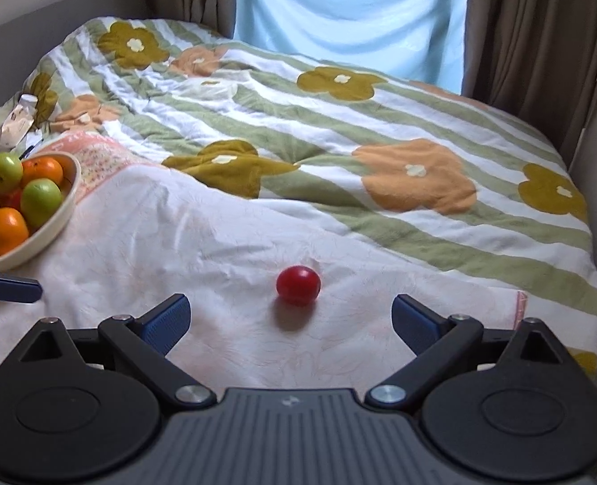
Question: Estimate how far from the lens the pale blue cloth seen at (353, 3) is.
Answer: In camera coordinates, the pale blue cloth seen at (353, 3) has a depth of 1.14 m.

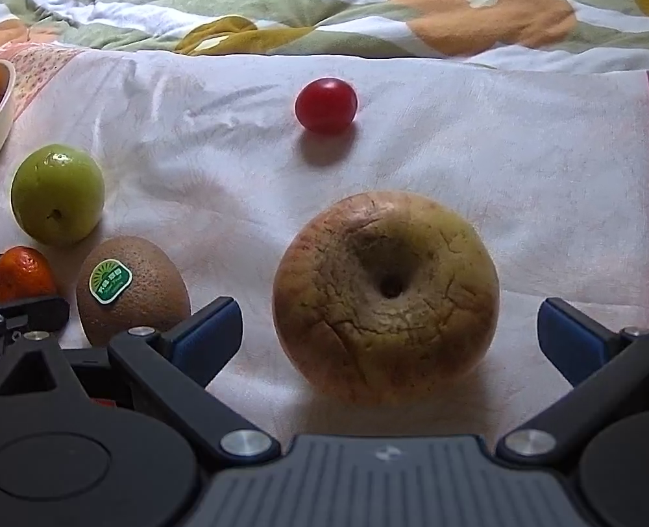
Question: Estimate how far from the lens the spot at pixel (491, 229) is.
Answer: In camera coordinates, the spot at pixel (491, 229) has a depth of 0.20 m.

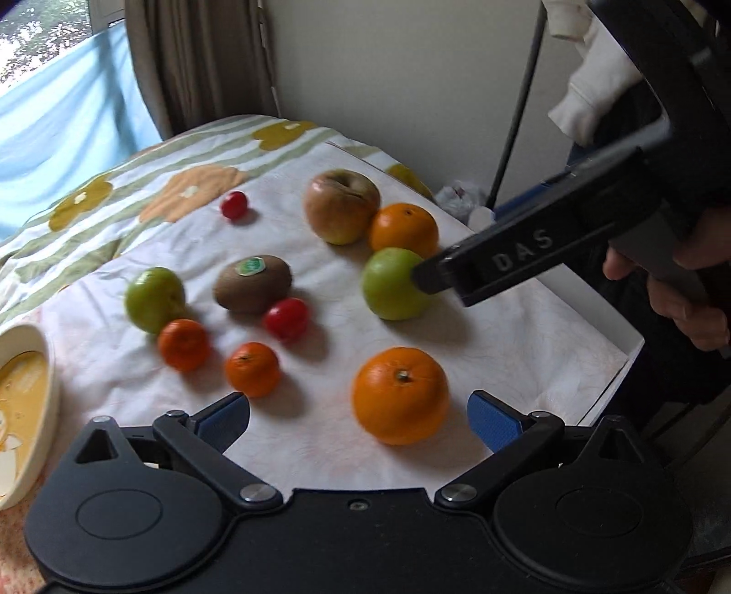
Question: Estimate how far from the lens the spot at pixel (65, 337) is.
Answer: In camera coordinates, the spot at pixel (65, 337) has a depth of 0.24 m.

